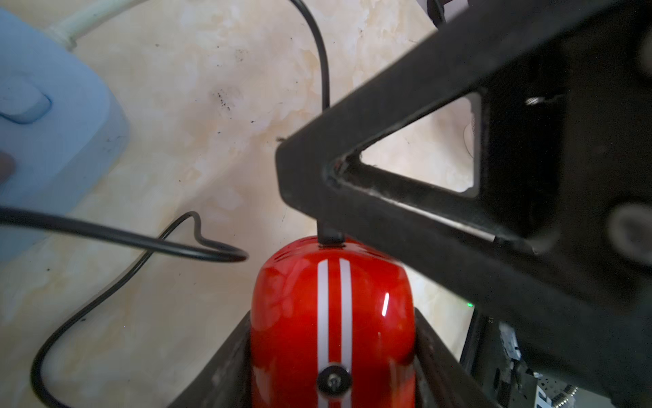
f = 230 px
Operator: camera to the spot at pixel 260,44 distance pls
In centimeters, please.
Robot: The depth is 18.5 cm.
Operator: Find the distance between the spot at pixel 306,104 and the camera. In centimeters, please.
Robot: About 19.0 cm from the camera.
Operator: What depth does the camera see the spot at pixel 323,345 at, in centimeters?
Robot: Maybe 6.3 cm.
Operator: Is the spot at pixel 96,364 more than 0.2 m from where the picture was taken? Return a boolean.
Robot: false
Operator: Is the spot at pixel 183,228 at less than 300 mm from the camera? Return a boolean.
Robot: true
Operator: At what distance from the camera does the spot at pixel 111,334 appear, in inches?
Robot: It's 4.4 in away.
